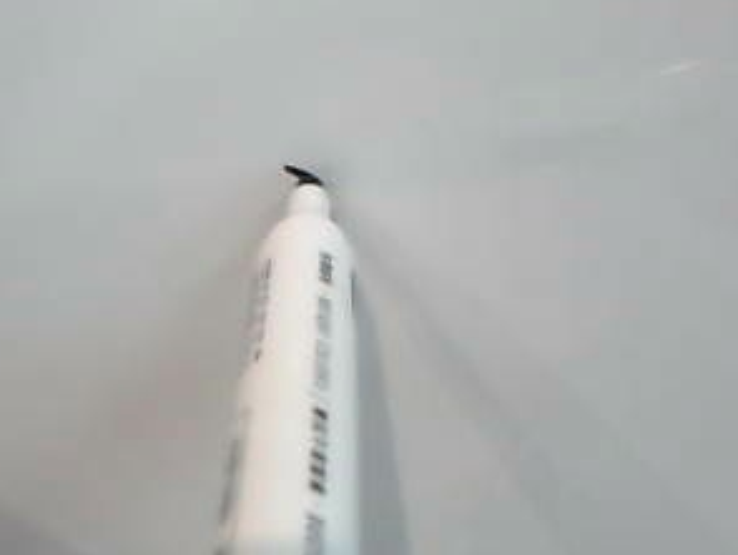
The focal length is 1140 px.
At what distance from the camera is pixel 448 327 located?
0.662ft

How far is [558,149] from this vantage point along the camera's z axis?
17.4 cm

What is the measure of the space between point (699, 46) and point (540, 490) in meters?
0.087

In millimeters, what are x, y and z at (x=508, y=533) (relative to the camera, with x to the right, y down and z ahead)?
(26, 48, 214)

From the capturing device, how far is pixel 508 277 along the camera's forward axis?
0.624 feet

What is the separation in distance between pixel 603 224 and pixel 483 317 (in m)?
0.031

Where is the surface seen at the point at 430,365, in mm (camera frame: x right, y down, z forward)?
(11, 16, 207)

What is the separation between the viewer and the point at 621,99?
6.49 inches

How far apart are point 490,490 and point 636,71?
3.41 inches

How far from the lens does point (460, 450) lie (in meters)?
0.212

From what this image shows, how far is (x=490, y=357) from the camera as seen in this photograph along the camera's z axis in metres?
0.199

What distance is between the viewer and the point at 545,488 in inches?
8.06

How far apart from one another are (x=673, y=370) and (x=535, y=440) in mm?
31

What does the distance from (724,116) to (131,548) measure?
215mm

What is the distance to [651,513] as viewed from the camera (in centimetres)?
19.5

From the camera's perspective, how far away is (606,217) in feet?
0.573

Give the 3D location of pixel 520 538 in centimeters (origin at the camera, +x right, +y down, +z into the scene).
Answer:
(2.8, 4.9, 21.3)
